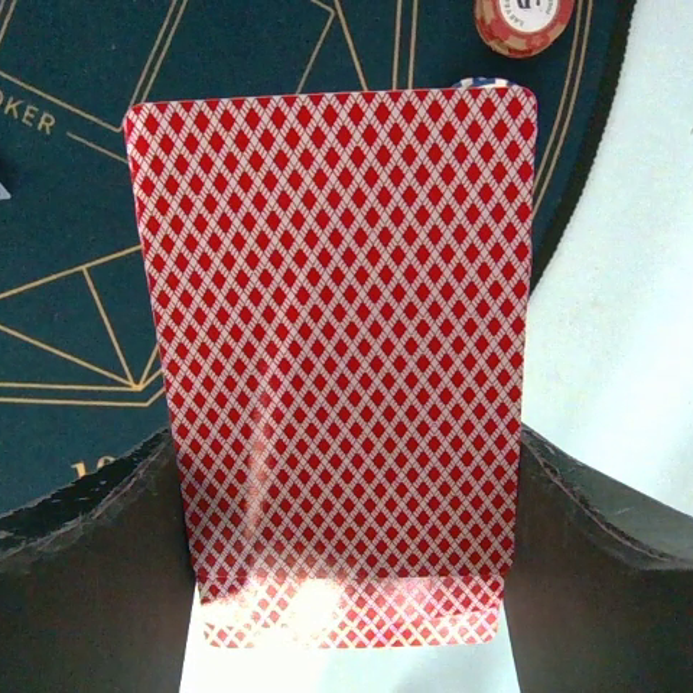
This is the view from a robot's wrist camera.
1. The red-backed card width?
Approx. 6.1 cm.
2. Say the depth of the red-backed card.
Approx. 9.7 cm.
